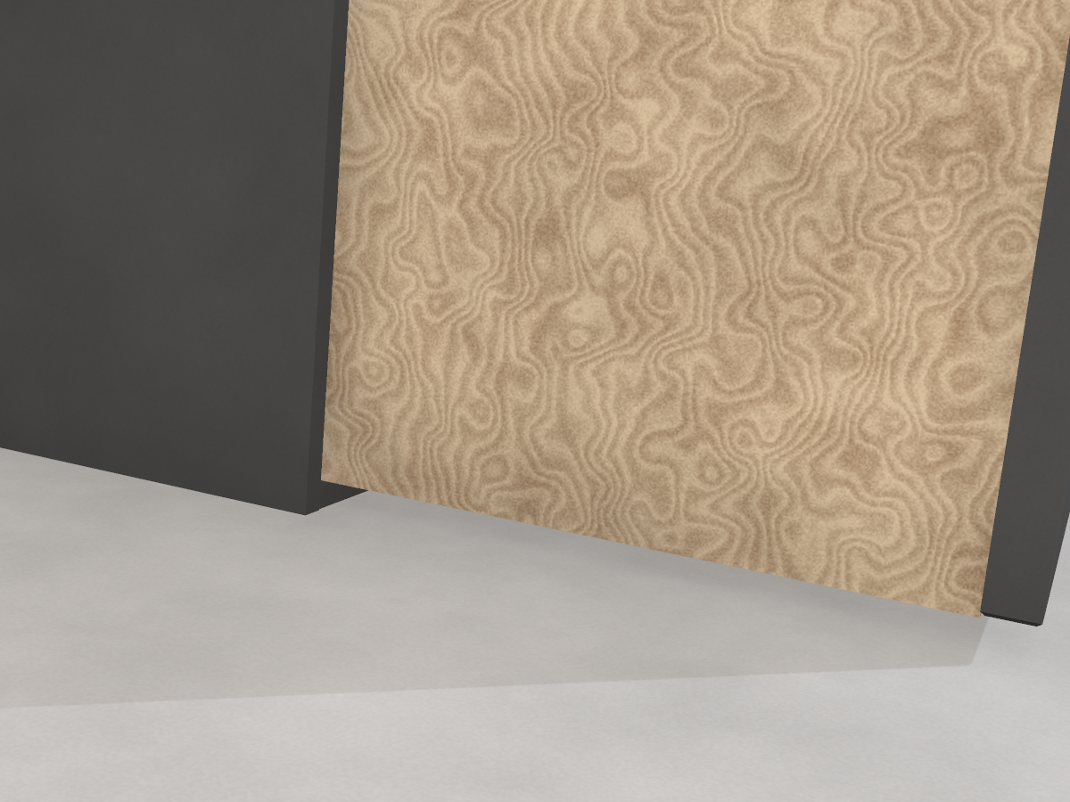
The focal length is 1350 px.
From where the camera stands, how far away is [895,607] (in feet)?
0.97

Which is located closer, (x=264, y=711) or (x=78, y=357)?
(x=264, y=711)

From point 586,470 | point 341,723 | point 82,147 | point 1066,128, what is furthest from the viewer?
point 82,147

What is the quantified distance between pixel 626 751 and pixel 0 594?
0.412ft

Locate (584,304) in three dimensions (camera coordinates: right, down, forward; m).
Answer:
(0.011, -0.022, 0.301)

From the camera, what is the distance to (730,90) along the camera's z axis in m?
0.28

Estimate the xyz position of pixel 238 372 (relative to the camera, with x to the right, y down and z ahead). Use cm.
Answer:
(-7.2, -0.7, 32.9)

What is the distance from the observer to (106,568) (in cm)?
27.7

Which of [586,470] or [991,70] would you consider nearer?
[991,70]

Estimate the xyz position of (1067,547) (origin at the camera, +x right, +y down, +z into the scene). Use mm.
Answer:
(141, 39, 359)

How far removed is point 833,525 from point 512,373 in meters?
0.08

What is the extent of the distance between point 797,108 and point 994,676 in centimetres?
11.9

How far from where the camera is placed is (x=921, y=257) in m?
0.27

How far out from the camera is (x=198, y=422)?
33.6 centimetres

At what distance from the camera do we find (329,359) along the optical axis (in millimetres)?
331

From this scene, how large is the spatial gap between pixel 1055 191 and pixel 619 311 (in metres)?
0.09

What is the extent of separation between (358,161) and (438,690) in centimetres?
14.1

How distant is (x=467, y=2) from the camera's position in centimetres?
30.3

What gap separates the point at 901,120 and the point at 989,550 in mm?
88

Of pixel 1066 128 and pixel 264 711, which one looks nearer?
pixel 264 711

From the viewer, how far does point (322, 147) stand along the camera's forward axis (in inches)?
12.23

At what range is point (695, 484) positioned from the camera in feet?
0.97

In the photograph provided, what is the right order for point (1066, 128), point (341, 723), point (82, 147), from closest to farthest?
1. point (341, 723)
2. point (1066, 128)
3. point (82, 147)
